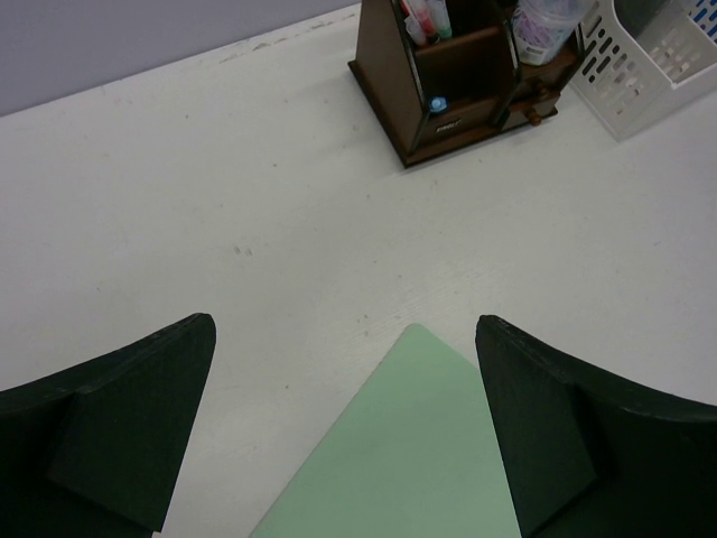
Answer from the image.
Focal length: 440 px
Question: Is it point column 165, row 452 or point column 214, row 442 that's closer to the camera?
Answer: Point column 165, row 452

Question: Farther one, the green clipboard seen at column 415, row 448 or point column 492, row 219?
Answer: Point column 492, row 219

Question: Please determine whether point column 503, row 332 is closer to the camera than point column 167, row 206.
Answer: Yes

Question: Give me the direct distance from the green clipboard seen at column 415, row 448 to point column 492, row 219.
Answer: Approx. 24.0 cm

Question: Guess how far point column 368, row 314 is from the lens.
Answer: Approx. 41.0 cm

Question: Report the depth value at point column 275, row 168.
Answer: Approx. 44.8 cm

